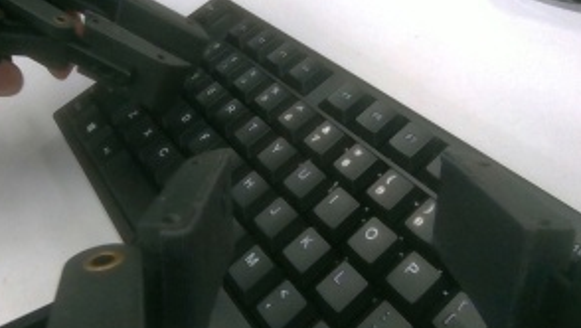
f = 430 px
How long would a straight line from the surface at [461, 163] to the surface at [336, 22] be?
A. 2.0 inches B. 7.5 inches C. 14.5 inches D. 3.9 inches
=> B
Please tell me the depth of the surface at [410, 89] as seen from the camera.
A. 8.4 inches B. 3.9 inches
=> A
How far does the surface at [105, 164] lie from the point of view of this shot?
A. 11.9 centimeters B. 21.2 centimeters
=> B
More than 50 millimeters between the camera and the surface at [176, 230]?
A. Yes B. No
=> A
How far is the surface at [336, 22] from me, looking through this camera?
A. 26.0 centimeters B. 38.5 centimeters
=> A
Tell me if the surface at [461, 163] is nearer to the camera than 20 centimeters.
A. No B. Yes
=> B
